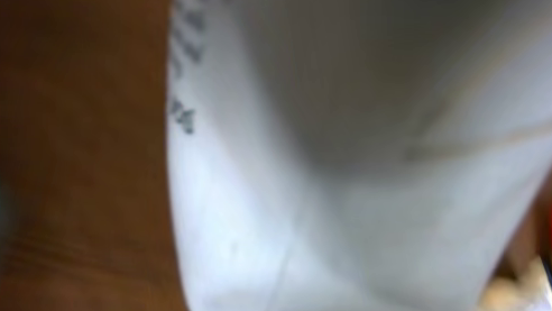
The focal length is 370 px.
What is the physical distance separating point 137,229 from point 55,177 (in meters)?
0.09

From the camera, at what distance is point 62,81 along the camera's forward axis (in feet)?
1.20

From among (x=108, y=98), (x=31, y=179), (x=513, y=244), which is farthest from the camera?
(x=513, y=244)

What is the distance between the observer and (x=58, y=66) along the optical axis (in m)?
0.37

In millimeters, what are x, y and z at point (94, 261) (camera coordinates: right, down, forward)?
(-166, 96, 340)

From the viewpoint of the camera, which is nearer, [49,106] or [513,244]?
[49,106]

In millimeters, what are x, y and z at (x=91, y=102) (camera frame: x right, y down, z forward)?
(-184, -53, 368)

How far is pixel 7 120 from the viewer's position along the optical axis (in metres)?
0.35

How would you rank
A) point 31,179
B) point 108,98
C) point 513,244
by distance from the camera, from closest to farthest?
point 31,179 → point 108,98 → point 513,244

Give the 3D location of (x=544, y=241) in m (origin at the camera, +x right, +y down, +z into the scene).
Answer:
(0.339, 0.109, 0.445)

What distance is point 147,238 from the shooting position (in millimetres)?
353

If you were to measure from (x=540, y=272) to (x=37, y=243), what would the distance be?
0.51m

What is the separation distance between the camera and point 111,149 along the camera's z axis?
14.26 inches

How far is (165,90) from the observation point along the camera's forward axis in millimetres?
386

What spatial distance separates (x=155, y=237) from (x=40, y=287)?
10.2cm

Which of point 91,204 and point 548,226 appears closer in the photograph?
point 91,204

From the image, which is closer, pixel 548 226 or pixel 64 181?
pixel 64 181

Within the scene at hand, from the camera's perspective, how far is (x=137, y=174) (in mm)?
363

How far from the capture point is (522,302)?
374mm

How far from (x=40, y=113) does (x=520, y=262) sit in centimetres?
55.5

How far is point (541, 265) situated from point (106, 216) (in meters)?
0.47

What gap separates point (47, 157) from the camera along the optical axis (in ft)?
1.15

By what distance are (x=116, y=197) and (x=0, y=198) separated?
9.7 cm
